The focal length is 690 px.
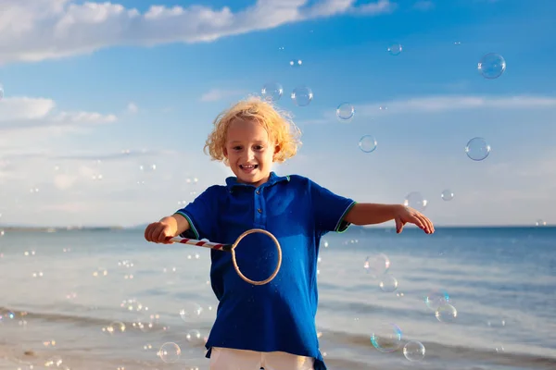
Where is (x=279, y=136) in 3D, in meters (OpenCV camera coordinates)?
(0.01, -0.21, 3.05)

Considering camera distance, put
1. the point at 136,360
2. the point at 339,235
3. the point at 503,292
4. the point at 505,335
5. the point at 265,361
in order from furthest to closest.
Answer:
1. the point at 339,235
2. the point at 503,292
3. the point at 505,335
4. the point at 136,360
5. the point at 265,361

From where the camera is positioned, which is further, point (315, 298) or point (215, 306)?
point (215, 306)

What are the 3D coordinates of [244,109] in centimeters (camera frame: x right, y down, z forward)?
(-15, -33, 301)

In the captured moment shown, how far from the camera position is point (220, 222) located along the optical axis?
2934 millimetres

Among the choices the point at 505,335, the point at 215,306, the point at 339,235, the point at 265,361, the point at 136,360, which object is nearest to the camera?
the point at 265,361

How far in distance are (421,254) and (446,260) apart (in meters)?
2.59

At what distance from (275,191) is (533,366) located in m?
4.39

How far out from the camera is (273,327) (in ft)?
8.78

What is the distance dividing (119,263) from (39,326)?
10758mm

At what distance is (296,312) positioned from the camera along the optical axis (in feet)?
8.84

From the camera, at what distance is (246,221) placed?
9.21 feet

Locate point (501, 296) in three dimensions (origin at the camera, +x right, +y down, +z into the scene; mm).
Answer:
(3602, 1797, 11180)

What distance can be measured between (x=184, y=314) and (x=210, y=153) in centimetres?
469

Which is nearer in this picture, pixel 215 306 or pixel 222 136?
pixel 222 136

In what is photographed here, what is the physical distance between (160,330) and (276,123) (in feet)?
17.0

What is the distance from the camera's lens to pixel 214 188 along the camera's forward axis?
9.95 ft

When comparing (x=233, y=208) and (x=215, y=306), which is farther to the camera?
(x=215, y=306)

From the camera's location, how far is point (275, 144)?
10.1ft

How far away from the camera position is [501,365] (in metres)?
6.30

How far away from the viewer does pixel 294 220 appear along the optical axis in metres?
2.86

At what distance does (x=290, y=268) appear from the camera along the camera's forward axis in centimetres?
275

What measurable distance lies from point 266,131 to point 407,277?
11.7 metres
